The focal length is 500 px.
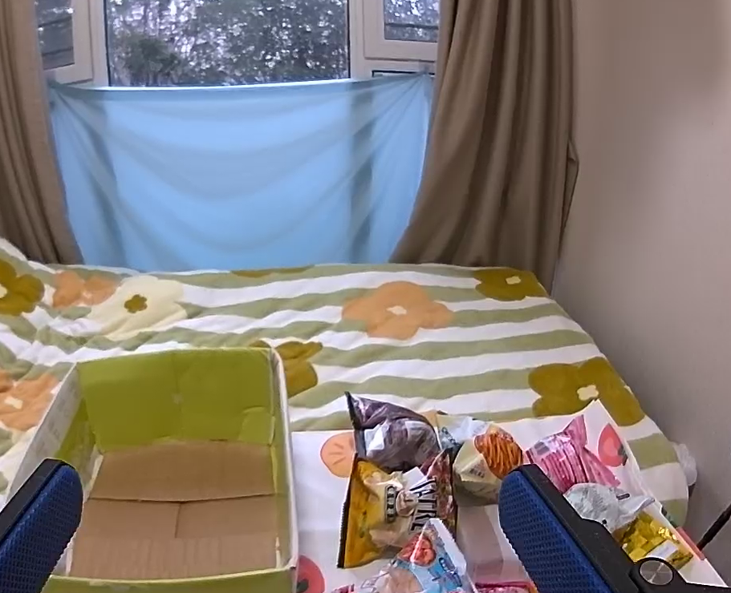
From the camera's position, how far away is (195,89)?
4.856ft

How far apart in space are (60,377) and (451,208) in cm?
125.6

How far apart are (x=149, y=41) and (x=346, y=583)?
1.678 metres

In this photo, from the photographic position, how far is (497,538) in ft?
1.414

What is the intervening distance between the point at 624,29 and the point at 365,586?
1.425m

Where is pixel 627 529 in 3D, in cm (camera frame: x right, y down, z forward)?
(27.4, 22.5, 40.9)

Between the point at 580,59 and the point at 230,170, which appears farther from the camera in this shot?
the point at 230,170

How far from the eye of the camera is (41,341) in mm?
1046

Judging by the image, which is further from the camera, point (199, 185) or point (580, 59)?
point (199, 185)

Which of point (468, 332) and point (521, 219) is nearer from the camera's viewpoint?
point (468, 332)

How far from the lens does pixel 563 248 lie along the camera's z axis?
1.561 metres

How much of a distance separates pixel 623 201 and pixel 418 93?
0.772m

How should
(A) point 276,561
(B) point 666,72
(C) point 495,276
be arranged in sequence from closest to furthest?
(A) point 276,561, (B) point 666,72, (C) point 495,276

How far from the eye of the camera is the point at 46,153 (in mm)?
1333

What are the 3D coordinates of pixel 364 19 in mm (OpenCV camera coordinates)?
(27, -934, 1485)

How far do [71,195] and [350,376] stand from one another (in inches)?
48.51

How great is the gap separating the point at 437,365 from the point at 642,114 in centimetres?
86.0

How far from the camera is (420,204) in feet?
5.054

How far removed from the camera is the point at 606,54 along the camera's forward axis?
120.5 cm

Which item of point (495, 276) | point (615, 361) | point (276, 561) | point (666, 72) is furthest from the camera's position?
point (495, 276)

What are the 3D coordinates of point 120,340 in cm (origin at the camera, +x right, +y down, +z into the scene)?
(-60.1, 10.6, 111.2)

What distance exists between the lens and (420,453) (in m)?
0.514

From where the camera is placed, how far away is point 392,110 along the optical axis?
161.2 centimetres
